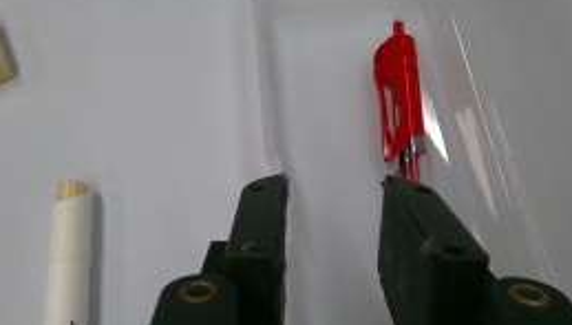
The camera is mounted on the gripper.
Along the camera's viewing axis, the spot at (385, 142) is 16.7 cm out.
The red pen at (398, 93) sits 16.9 cm from the camera.
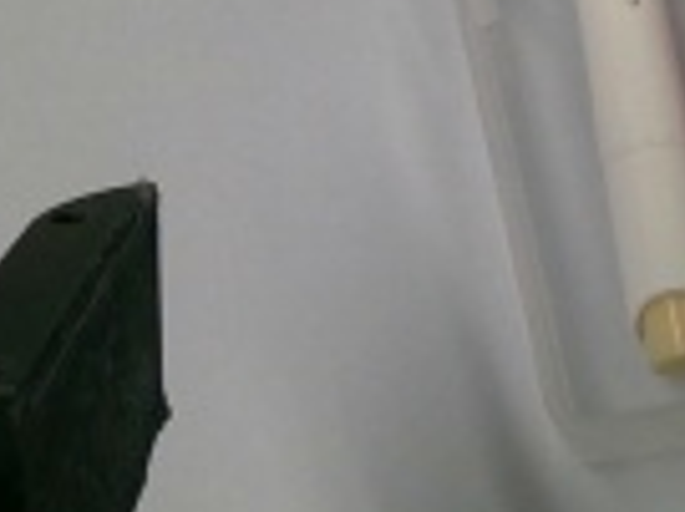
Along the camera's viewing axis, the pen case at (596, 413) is 14.5 cm out.
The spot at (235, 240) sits 17.1 cm from the camera.
